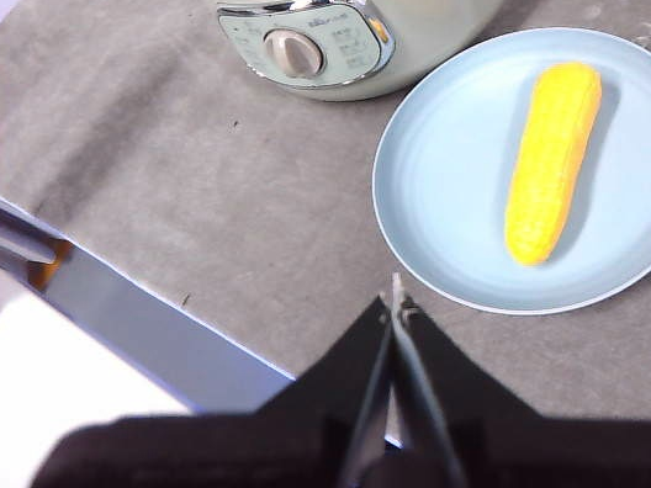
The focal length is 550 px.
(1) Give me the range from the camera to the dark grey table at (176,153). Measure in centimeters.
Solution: ~49.5 cm
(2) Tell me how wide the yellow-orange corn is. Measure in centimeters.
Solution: ~3.6 cm
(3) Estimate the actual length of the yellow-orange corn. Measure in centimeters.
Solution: ~12.8 cm
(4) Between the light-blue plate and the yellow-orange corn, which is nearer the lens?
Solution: the yellow-orange corn
